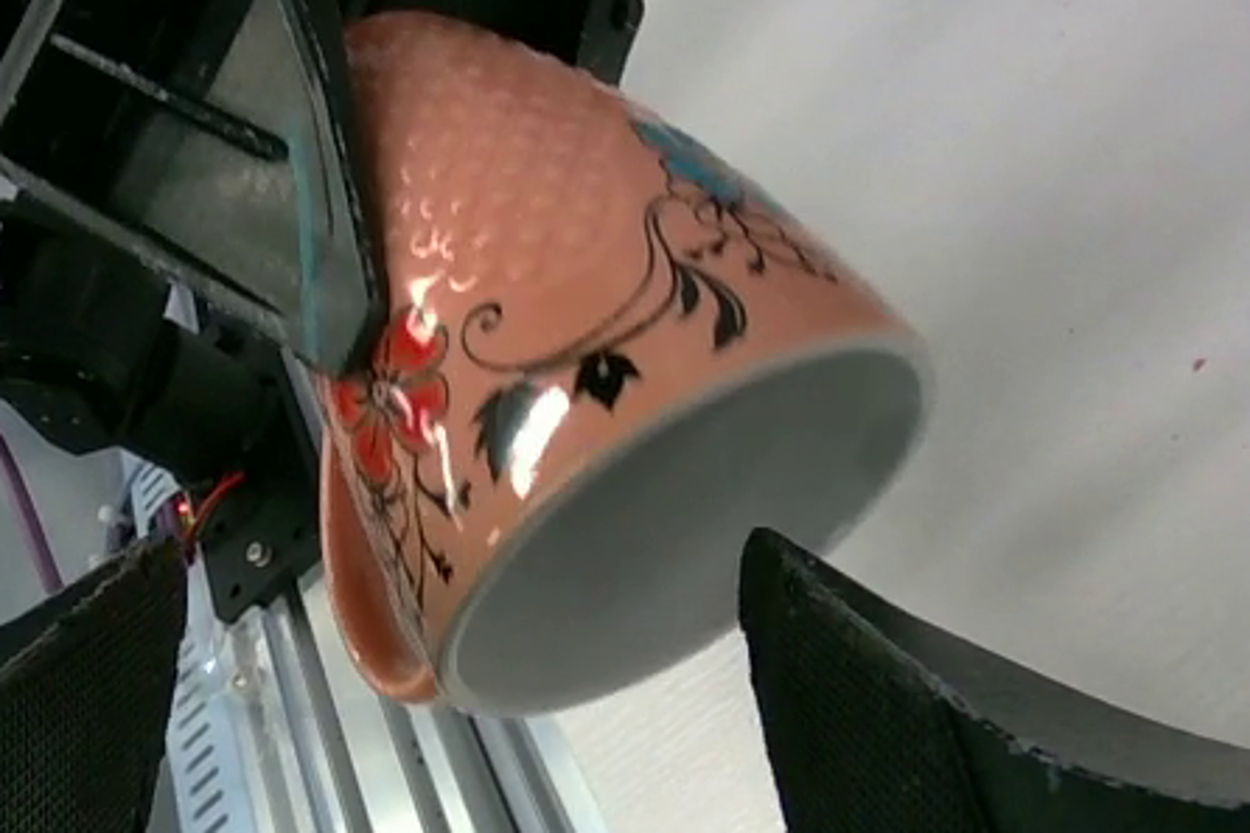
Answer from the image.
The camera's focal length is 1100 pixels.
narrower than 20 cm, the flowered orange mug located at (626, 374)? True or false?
true
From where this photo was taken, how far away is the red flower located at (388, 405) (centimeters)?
approximately 14.4 cm
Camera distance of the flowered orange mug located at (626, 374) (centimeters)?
approximately 12.4 cm
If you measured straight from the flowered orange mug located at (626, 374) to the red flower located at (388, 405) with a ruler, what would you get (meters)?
approximately 0.035 m
